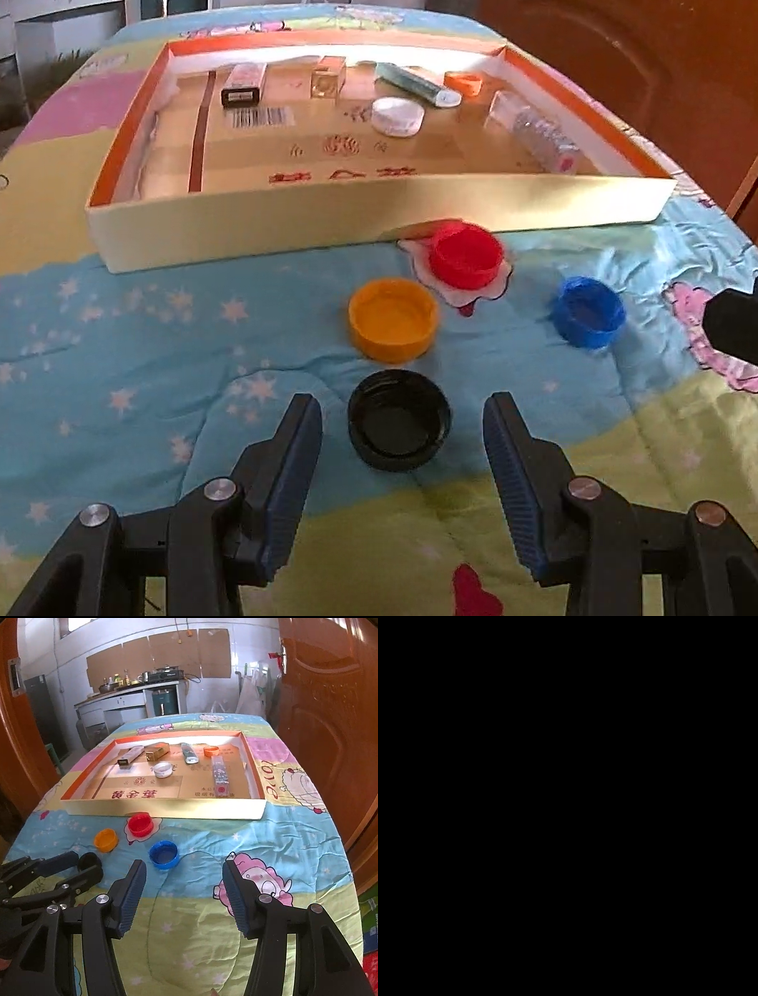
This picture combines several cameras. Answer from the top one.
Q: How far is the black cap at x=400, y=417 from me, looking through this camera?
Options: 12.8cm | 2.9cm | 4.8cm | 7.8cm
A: 12.8cm
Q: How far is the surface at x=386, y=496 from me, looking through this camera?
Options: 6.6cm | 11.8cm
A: 11.8cm
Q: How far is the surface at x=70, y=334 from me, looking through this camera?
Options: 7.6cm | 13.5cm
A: 13.5cm
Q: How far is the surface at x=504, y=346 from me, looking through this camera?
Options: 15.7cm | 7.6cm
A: 15.7cm
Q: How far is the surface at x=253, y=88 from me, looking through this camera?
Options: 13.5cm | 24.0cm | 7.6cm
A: 24.0cm
